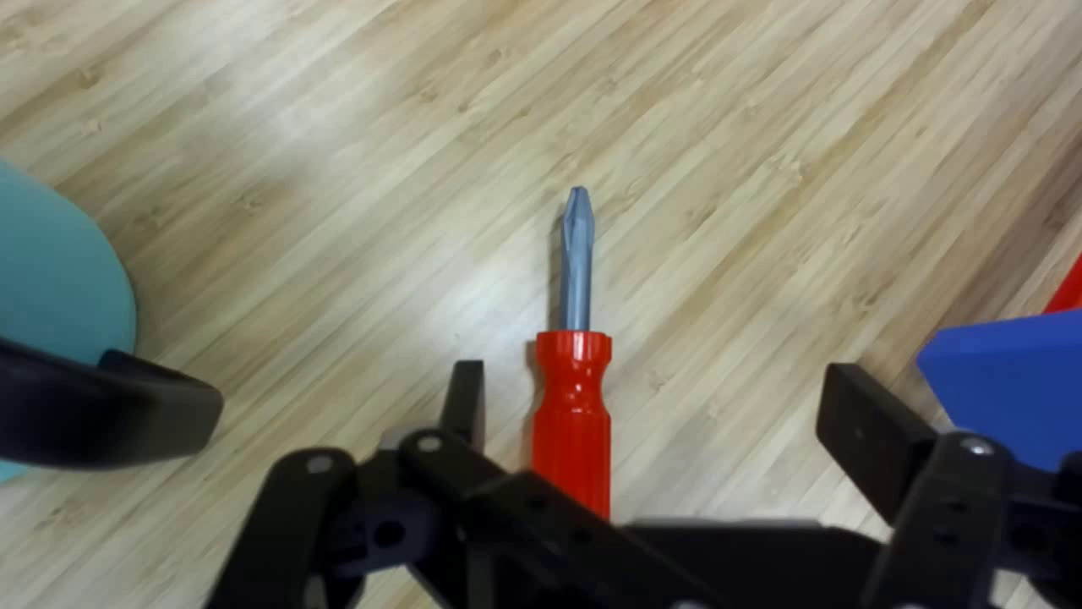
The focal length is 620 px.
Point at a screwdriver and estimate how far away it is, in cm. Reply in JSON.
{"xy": [574, 398], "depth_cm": 19.1}
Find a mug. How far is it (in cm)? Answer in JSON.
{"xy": [51, 271], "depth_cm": 14.2}
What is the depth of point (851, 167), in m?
0.245
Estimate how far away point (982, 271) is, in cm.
25.1
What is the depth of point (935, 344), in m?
0.203
